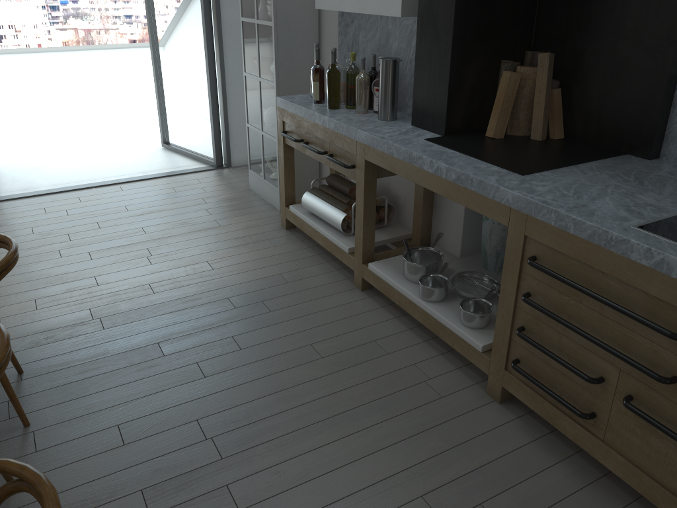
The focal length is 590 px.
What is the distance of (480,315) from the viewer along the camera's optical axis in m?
2.69

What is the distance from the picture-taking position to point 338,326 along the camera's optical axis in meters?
3.15

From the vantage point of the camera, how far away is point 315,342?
3.01m

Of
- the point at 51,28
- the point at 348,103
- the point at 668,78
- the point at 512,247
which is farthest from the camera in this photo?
the point at 51,28

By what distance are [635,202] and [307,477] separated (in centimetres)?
159

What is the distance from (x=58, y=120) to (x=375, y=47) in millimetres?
5439

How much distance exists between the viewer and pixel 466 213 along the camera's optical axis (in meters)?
3.32

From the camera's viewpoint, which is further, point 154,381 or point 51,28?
point 51,28

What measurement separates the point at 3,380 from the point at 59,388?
35 centimetres

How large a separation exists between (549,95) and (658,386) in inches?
62.4

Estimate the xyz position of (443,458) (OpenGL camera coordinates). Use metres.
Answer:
(0.41, -0.87, -2.29)

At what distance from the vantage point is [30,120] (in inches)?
299

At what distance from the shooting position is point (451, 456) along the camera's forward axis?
2.30 metres

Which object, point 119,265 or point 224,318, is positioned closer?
point 224,318

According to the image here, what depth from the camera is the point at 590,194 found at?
2.23 metres

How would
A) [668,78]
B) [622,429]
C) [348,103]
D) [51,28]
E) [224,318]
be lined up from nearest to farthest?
[622,429], [668,78], [224,318], [348,103], [51,28]

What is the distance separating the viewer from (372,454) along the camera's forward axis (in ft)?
7.57

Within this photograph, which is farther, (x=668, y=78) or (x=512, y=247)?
(x=668, y=78)

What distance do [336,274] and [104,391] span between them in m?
1.55

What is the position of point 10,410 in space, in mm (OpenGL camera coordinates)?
(-1411, -749, -2525)

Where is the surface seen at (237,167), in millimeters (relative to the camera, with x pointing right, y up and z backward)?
(-999, 683, -5769)

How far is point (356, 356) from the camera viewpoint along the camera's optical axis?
290 centimetres

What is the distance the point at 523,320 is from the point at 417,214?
1.31 m
